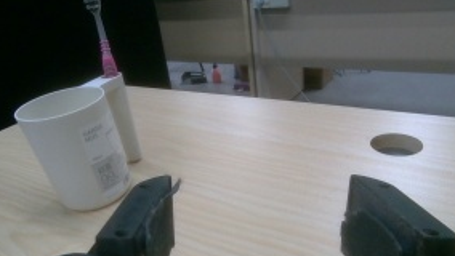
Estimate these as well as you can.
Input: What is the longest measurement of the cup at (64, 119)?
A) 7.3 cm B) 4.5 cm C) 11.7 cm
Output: C) 11.7 cm
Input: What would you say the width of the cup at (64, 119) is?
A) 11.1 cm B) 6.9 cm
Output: B) 6.9 cm
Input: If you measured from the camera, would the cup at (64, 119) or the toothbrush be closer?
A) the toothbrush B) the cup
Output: B) the cup
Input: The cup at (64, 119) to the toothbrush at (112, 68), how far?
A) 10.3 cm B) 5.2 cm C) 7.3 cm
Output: A) 10.3 cm
